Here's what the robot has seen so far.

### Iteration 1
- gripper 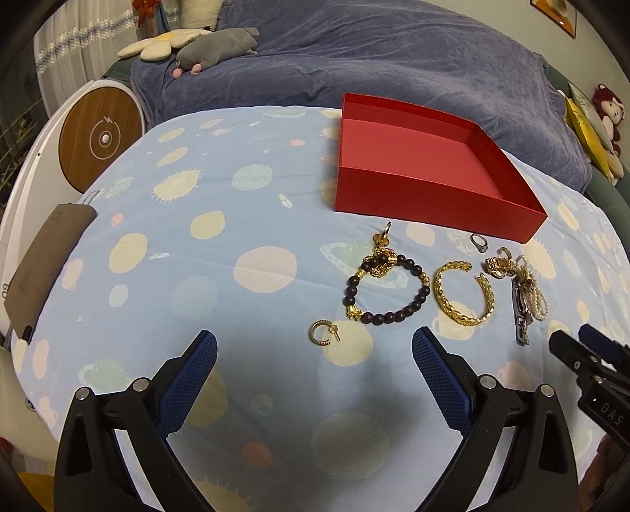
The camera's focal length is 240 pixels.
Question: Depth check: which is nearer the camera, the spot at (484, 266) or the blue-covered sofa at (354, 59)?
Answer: spot at (484, 266)

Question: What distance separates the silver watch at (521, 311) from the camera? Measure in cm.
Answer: 16.1

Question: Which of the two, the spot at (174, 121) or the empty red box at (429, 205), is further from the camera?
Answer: spot at (174, 121)


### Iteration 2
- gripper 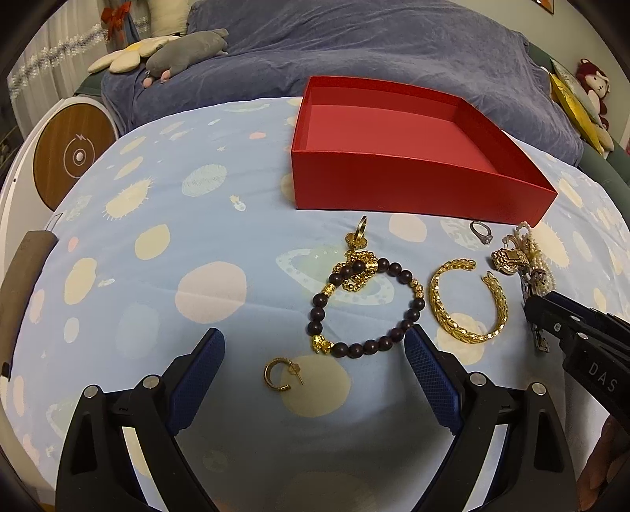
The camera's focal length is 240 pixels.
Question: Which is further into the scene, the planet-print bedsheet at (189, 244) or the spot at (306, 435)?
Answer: planet-print bedsheet at (189, 244)

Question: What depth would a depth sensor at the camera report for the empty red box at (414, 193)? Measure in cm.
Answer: 16.1


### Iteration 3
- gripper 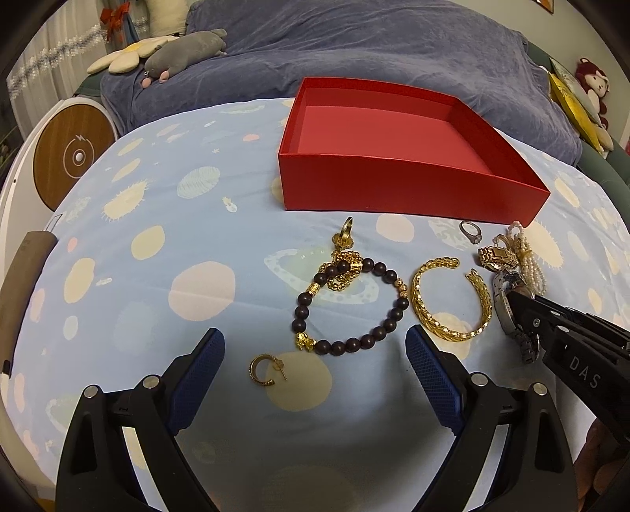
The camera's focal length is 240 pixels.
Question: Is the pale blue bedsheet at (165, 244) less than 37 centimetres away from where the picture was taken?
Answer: Yes.


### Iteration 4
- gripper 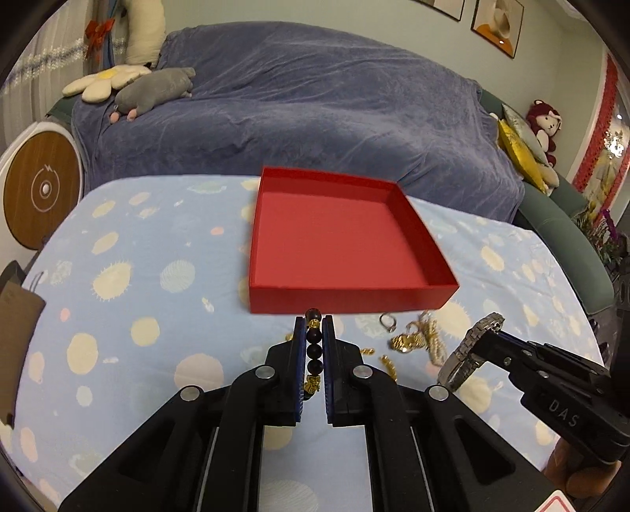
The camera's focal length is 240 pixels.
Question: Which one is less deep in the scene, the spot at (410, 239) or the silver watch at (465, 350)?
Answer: silver watch at (465, 350)

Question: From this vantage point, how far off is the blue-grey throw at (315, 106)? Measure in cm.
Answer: 90.9

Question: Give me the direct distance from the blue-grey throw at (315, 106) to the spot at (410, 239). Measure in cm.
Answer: 85.8

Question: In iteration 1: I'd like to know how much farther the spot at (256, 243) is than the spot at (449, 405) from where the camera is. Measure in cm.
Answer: 13.2


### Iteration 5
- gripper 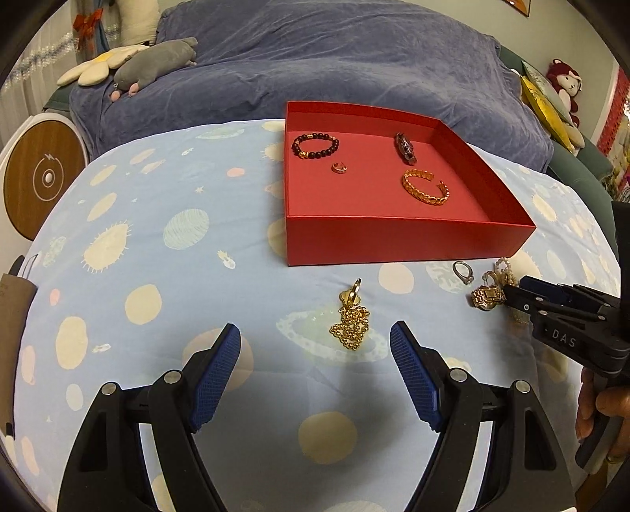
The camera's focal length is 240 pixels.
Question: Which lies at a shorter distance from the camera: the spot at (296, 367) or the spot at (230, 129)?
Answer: spot at (296, 367)


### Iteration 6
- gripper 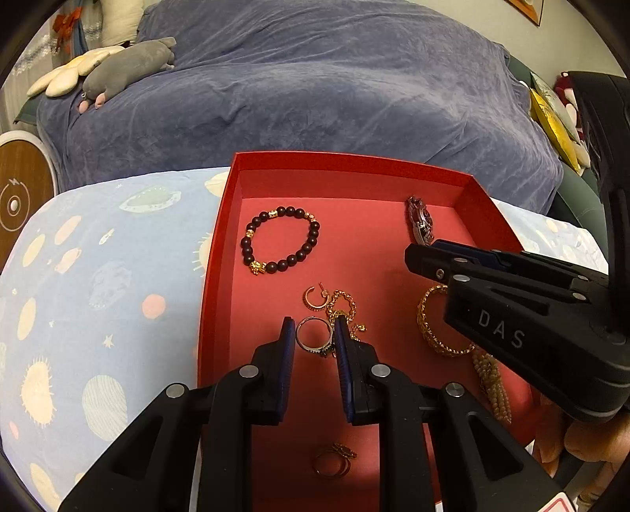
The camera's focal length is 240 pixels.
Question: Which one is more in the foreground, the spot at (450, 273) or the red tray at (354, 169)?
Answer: spot at (450, 273)

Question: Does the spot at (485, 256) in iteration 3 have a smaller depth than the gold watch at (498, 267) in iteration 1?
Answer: Yes.

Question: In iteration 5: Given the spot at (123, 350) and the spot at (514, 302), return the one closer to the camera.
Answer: spot at (123, 350)

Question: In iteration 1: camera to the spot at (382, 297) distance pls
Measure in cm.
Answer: 17.5

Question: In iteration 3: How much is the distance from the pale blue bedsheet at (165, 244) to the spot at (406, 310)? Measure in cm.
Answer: 18.1

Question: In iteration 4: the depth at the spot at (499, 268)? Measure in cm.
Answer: 38.6

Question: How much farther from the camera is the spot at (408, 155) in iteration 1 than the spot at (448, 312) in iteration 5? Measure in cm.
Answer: 12.8

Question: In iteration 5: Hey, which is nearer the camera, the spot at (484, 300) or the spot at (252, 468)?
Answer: spot at (252, 468)

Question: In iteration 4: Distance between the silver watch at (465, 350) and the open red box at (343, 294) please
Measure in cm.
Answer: 12.9

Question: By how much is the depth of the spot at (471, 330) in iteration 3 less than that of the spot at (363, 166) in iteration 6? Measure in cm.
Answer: 7.1

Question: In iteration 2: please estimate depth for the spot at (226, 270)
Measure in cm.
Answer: 14.9

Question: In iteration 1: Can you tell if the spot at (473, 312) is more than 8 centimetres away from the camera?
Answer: Yes.

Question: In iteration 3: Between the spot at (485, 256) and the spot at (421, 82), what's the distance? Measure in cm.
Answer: 77.3

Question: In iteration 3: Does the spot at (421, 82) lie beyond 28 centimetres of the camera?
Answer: Yes.

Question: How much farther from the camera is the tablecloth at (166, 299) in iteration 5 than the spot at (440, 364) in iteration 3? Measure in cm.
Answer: 7.9

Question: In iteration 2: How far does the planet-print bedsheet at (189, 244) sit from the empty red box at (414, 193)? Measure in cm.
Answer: 16.7

